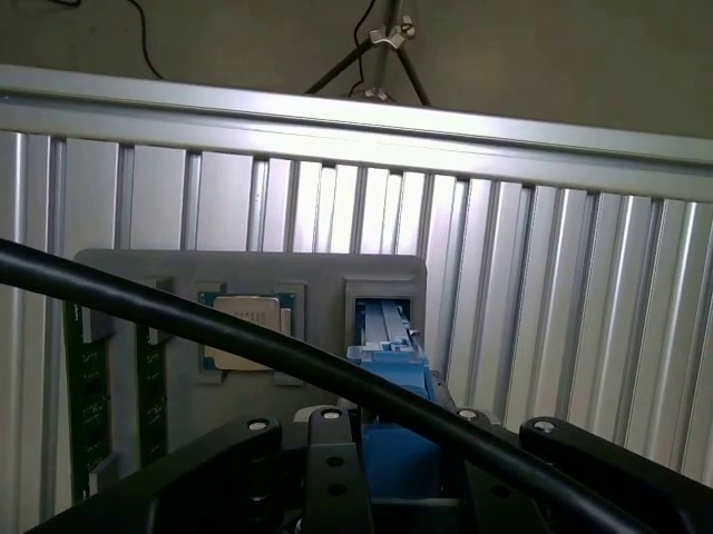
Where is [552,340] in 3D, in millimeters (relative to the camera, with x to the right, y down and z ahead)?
(121, 43, 269)

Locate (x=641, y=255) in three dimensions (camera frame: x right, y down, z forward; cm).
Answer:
(17.5, -1.0, 26.7)

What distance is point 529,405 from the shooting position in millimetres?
272

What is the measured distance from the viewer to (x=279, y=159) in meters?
0.255

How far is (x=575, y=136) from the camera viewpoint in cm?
25.7

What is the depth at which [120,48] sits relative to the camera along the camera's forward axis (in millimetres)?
1038

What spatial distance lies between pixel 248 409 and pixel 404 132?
18.8 cm

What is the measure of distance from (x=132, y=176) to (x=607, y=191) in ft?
0.933

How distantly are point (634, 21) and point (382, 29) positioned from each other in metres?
0.837

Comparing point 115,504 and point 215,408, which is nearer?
point 115,504

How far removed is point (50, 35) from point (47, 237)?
1089 mm

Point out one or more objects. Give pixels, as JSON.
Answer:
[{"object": "black cable", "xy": [224, 335]}]

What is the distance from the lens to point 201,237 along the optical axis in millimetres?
256

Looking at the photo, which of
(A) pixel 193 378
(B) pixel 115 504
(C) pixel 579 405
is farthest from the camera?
(C) pixel 579 405

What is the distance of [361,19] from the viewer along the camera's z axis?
105.5 centimetres

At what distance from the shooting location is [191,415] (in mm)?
260

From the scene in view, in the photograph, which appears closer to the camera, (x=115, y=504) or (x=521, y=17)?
(x=115, y=504)

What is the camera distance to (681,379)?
27.4 cm
